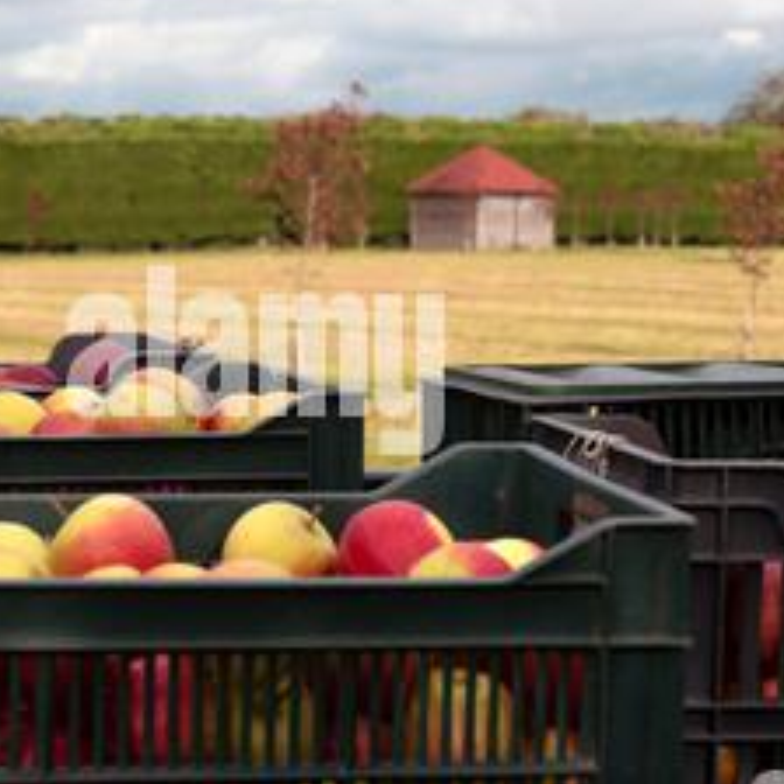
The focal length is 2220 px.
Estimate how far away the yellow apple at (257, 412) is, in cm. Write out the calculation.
Edges: (210, 413), (294, 407)
True size ≈ 12.6 cm
Apparent size = √((294 − 210)² + (413 − 407)²) = 84 px
Depth = focal length × true size / apparent size = 2220 × 12.6 / 84 = 333.0 cm
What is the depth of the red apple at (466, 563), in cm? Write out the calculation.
Edges: (409, 570), (512, 568)
True size ≈ 9.9 cm
Apparent size = √((512 − 409)² + (570 − 568)²) = 103 px
Depth = focal length × true size / apparent size = 2220 × 9.9 / 103 = 213.4 cm
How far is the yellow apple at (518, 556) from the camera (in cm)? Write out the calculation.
Edges: (488, 549), (543, 549)
True size ≈ 5.6 cm
Apparent size = 543 − 488 = 55 px
Depth = focal length × true size / apparent size = 2220 × 5.6 / 55 = 226.0 cm
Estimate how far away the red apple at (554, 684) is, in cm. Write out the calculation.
Edges: (554, 649), (554, 724)
True size ≈ 6.4 cm
Apparent size = 724 − 649 = 75 px
Depth = focal length × true size / apparent size = 2220 × 6.4 / 75 = 189.4 cm
